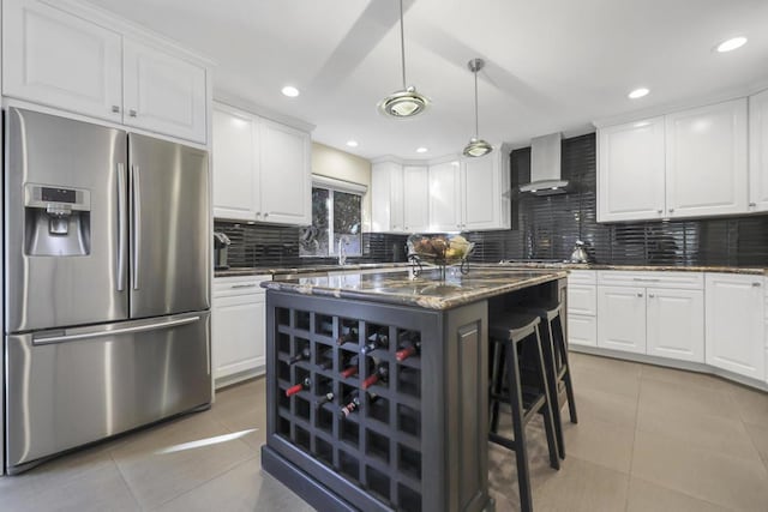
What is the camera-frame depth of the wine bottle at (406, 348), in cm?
110.3
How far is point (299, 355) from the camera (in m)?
1.488
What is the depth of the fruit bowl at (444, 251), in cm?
158.5
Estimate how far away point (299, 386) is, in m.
1.466
